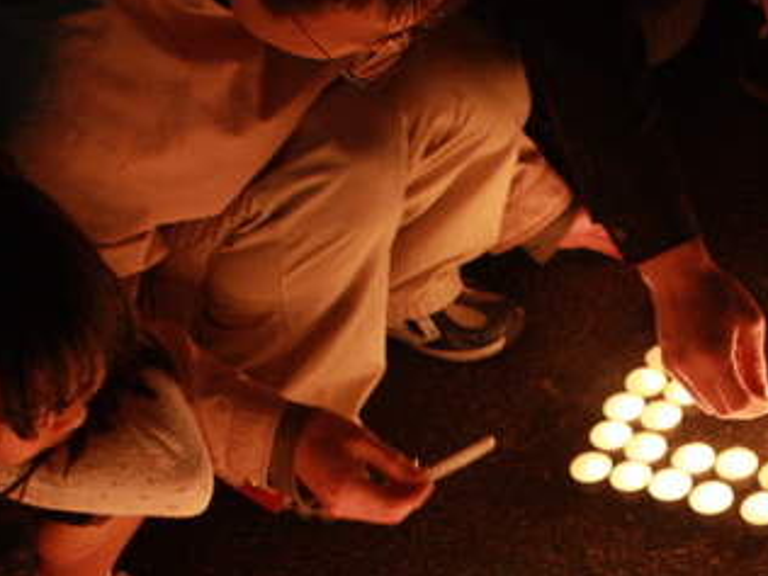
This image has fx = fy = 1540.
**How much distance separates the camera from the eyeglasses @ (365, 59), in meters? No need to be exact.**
1.2 m

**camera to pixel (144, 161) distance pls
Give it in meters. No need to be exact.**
1.2 m

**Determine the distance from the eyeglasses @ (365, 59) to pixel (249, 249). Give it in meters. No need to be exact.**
0.3 m

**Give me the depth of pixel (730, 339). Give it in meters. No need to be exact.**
1.3 m

